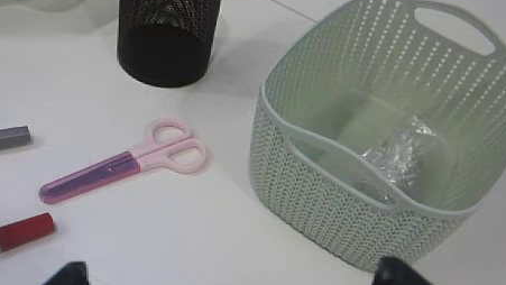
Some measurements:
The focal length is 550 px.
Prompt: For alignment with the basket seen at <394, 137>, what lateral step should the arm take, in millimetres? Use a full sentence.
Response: The left/right displacement of the basket seen at <394, 137> relative to the tool tip is 128 mm to the right.

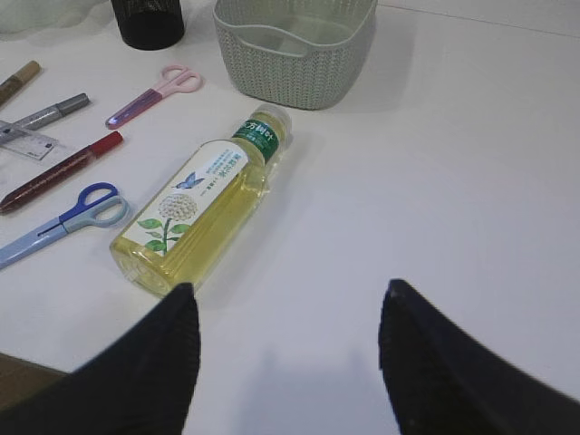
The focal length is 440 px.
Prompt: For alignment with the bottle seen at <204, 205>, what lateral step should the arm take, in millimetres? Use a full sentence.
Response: The left/right displacement of the bottle seen at <204, 205> relative to the tool tip is 59 mm to the left.

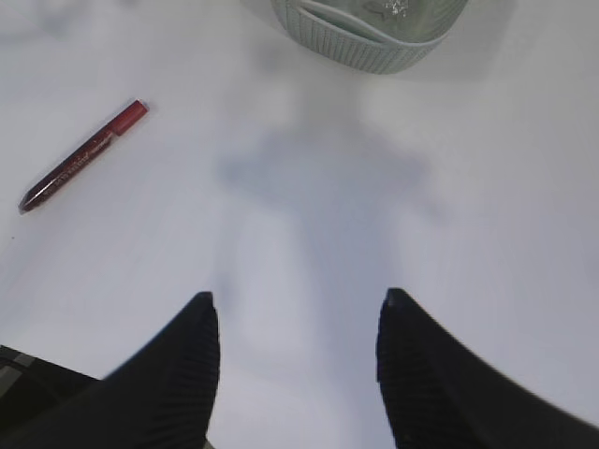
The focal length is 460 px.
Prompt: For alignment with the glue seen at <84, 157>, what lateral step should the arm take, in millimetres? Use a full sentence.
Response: The left/right displacement of the glue seen at <84, 157> relative to the tool tip is 169 mm to the left.

